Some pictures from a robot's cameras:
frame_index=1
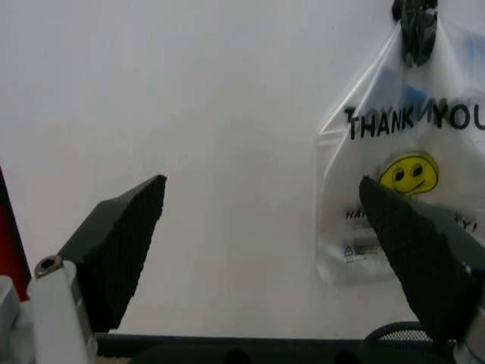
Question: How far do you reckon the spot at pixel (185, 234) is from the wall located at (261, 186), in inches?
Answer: approximately 7.0 in

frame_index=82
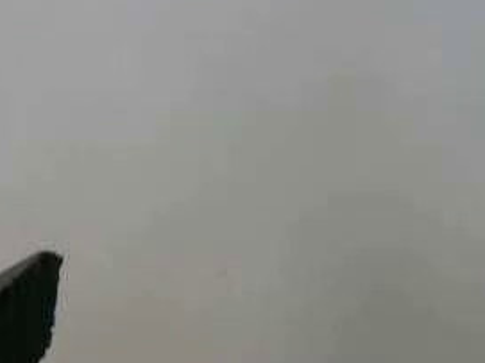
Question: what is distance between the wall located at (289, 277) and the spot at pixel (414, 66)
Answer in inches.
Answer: approximately 6.4 in

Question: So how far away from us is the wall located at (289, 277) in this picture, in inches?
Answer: approximately 19.7 in

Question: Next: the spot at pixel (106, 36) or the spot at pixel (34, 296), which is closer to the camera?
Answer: the spot at pixel (34, 296)

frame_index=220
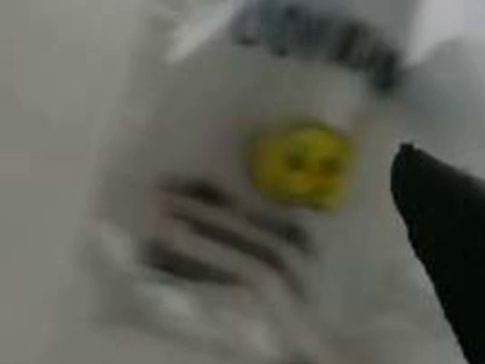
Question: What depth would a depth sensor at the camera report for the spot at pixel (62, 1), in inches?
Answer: approximately 16.9 in

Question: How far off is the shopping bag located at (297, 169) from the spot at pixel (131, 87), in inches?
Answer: approximately 5.9 in

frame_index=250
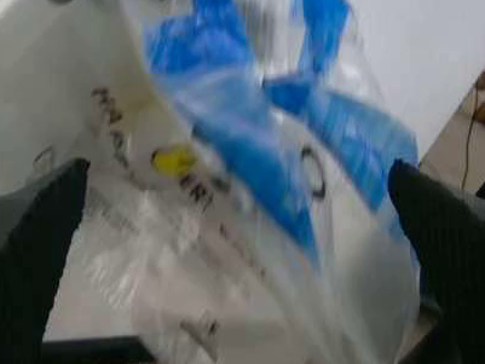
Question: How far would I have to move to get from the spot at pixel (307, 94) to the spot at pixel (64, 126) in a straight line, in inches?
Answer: approximately 8.4 in

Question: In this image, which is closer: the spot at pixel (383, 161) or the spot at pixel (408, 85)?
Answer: the spot at pixel (383, 161)

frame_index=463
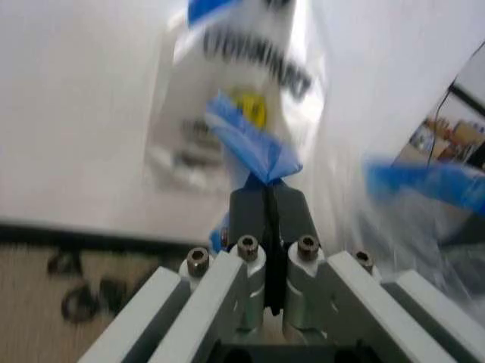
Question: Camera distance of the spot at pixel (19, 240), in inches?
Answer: approximately 19.2 in

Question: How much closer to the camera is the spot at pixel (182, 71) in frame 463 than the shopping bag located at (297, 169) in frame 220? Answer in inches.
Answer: 6.2 in

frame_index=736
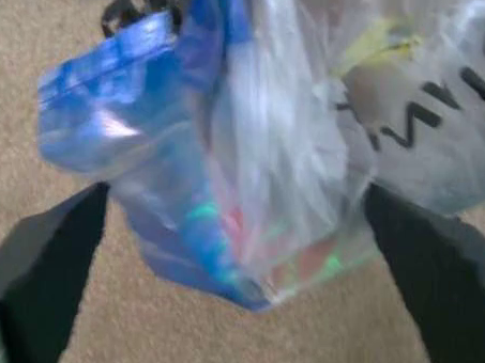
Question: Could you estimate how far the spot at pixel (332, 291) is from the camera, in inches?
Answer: approximately 17.0 in

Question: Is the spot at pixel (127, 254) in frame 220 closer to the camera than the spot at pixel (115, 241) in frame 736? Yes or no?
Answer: no

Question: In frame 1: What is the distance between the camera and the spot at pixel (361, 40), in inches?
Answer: approximately 16.2 in

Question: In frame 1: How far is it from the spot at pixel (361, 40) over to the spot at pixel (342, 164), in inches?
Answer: approximately 6.2 in

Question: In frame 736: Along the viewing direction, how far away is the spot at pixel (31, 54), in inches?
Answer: approximately 17.0 in

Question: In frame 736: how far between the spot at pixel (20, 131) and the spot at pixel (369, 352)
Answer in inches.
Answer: approximately 18.3 in

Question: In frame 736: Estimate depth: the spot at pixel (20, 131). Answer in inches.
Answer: approximately 15.9 in

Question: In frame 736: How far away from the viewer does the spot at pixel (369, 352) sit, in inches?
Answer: approximately 16.5 in

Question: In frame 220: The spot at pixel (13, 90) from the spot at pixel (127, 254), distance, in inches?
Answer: approximately 6.0 in

